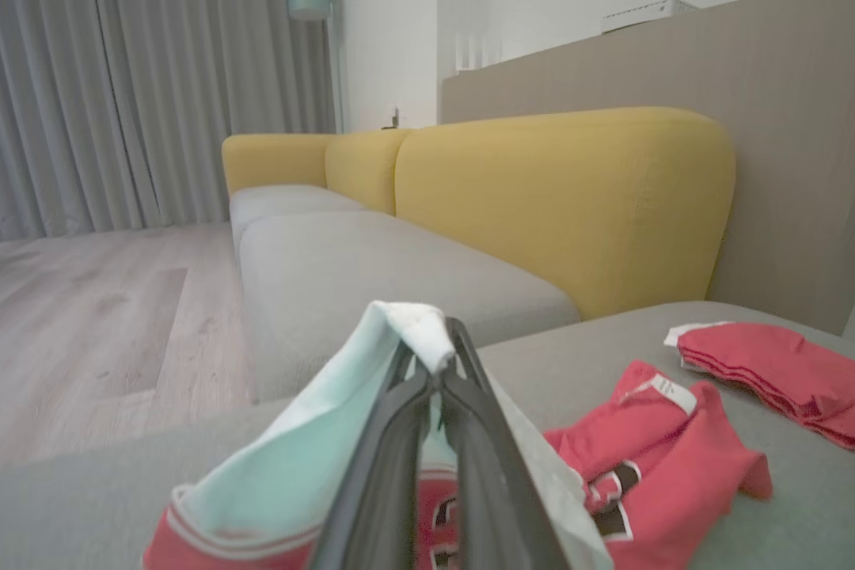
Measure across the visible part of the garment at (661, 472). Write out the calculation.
Actual size ≈ 10.5 cm
Endpoints: (605, 403), (708, 530)
Size in pixels = √((708 - 605)² + (530 - 403)²) = 164 px
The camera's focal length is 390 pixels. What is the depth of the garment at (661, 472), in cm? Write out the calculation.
Depth = focal length × actual size / size in pixels = 390 × 10.5 / 164 = 25.0 cm
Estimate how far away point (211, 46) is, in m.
2.759
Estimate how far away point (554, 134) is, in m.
0.825
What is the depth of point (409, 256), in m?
0.880
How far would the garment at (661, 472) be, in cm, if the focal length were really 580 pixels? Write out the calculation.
Depth = focal length × actual size / size in pixels = 580 × 10.5 / 164 = 37.1 cm
